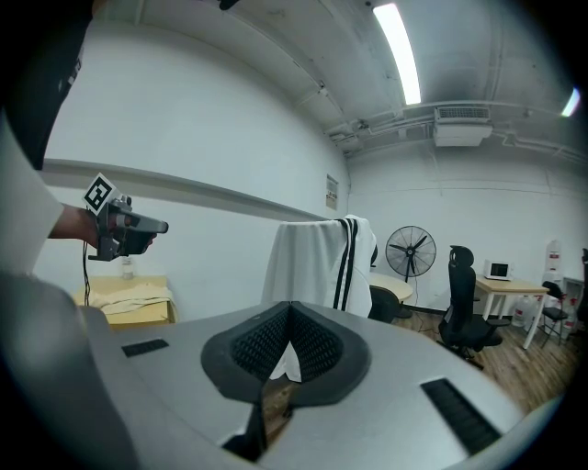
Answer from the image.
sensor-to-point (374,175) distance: 8 ft.
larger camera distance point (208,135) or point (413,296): Point (413,296).
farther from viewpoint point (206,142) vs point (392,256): Point (392,256).
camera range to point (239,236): 4 ft.
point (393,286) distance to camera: 4 ft.
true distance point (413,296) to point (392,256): 3 ft.
